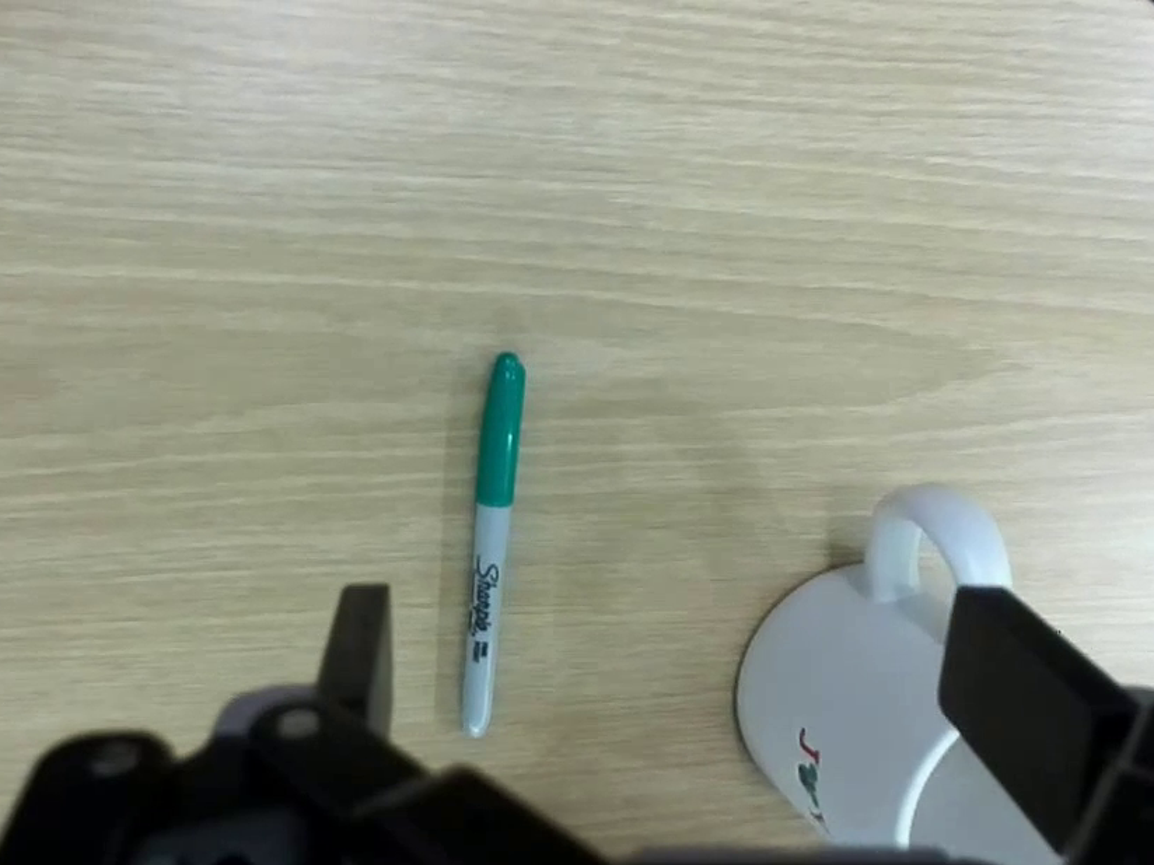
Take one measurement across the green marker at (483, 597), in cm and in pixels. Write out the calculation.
True size: about 13.7 cm
Edge pixels: (471, 735), (507, 353)
Size in pixels = sqrt((507 - 471)^2 + (735 - 353)^2) = 384 px
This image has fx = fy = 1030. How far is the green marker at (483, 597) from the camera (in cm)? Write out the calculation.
Depth = focal length * true size / size in pixels = 1030 * 13.7 / 384 = 36.7 cm
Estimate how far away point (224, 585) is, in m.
0.35
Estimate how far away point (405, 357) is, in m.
0.34
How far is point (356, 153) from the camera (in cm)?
32.8
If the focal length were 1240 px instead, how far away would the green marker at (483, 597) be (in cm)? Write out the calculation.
Depth = focal length * true size / size in pixels = 1240 * 13.7 / 384 = 44.2 cm
